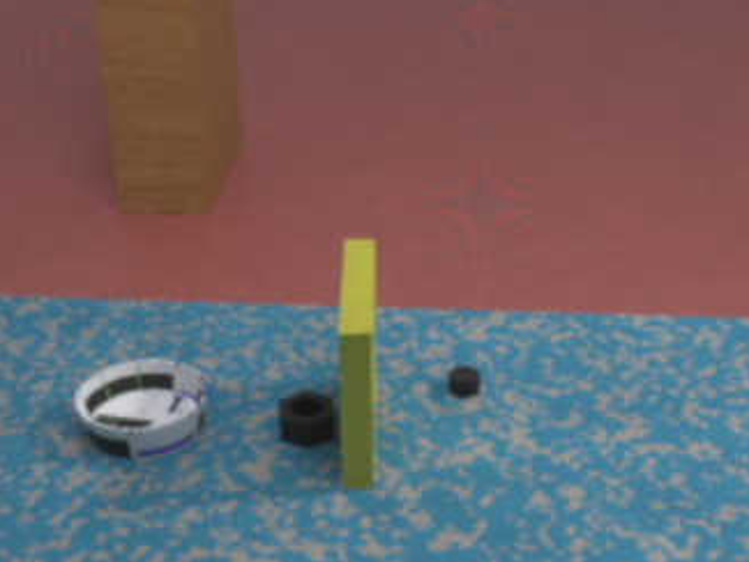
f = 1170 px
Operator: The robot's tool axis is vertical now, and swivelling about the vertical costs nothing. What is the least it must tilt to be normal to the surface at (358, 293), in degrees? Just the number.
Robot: 0
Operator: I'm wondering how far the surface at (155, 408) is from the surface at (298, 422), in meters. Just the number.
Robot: 0.12
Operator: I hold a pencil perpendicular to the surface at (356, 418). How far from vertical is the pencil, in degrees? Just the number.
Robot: 90
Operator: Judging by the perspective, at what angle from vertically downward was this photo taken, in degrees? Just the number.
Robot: 63
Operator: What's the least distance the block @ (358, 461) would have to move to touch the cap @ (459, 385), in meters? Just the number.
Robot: 0.05
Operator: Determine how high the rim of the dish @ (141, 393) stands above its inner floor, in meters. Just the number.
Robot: 0.02
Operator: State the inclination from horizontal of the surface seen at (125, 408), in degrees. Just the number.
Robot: 1
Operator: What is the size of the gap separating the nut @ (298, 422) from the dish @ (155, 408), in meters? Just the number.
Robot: 0.05
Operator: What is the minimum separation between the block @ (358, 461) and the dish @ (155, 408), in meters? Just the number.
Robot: 0.10
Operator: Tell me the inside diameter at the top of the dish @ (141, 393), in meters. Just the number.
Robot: 0.09
